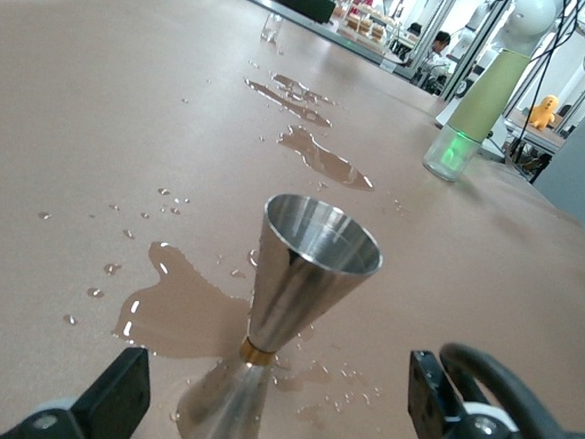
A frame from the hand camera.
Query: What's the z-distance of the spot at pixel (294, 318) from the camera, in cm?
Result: 16.7
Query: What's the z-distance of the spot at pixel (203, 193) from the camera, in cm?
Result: 38.6
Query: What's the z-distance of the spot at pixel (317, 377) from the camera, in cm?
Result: 26.9
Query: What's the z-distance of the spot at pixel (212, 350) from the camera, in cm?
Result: 25.2
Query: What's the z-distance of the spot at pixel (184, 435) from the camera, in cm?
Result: 20.5
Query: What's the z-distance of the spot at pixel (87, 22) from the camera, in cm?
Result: 62.8
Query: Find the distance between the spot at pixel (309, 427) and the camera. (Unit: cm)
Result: 23.8
